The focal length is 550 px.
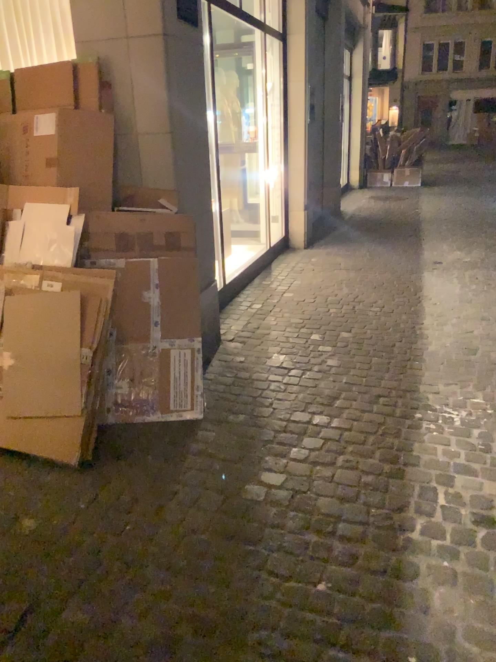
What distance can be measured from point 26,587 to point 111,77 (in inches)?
91.3

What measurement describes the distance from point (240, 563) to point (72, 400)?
1.00 meters

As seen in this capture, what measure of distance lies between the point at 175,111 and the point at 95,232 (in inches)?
29.6

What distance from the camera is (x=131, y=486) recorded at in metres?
2.21

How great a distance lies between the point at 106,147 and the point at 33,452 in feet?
4.98

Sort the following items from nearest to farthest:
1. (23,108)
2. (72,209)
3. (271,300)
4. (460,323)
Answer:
(72,209) → (23,108) → (460,323) → (271,300)

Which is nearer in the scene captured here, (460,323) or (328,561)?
(328,561)

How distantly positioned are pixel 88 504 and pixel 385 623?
1154 mm

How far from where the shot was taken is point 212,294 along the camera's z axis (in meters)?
3.49

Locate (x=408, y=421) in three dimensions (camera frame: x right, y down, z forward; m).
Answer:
(0.78, 0.47, 2.65)

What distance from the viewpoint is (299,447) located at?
96.9 inches

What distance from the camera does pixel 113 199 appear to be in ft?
9.39

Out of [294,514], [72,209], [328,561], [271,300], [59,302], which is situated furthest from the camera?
[271,300]

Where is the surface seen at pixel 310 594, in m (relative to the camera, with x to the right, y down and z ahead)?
(0.19, 0.84, 1.69)

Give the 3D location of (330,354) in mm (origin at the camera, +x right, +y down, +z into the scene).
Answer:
(527, 192, 3443)

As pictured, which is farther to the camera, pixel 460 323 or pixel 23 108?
pixel 460 323

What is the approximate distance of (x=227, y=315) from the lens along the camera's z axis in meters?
4.22

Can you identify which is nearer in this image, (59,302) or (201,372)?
(59,302)

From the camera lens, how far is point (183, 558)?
1.84 meters

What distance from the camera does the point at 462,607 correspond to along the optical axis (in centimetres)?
163

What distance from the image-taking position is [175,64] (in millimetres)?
2752

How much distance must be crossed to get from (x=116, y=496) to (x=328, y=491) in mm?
836

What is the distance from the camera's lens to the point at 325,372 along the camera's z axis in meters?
3.20
